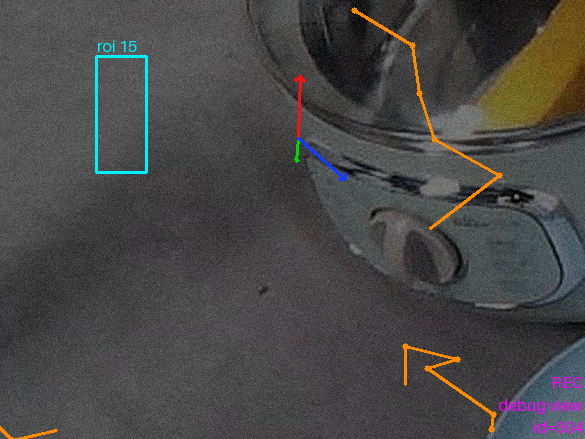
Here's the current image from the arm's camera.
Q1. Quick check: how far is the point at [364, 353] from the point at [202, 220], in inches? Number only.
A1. 5.5

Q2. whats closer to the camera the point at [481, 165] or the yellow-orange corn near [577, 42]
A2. point at [481, 165]

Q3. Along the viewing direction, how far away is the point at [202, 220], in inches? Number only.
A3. 22.7

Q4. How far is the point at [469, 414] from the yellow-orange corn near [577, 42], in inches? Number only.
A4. 6.4

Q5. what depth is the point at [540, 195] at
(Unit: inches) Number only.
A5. 14.0

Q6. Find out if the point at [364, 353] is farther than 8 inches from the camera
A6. yep

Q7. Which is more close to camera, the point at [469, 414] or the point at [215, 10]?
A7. point at [469, 414]

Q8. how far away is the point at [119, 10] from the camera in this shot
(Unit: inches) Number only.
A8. 28.5

